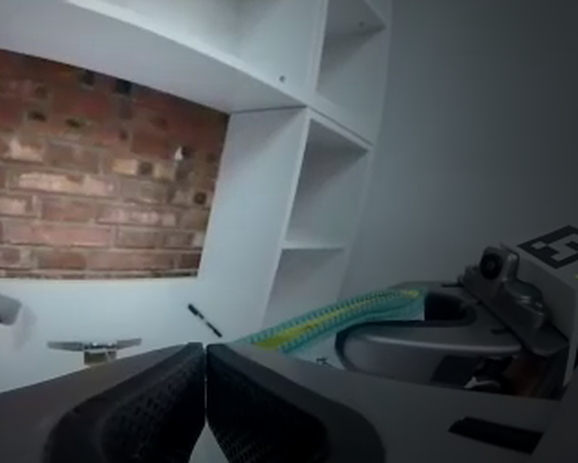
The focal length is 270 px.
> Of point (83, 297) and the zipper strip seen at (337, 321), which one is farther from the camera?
Point (83, 297)
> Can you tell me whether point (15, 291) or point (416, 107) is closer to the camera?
Point (15, 291)
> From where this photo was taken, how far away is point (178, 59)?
0.323 meters
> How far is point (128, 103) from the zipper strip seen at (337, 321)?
0.606 meters
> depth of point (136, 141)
0.540 meters
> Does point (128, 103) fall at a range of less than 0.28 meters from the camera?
No
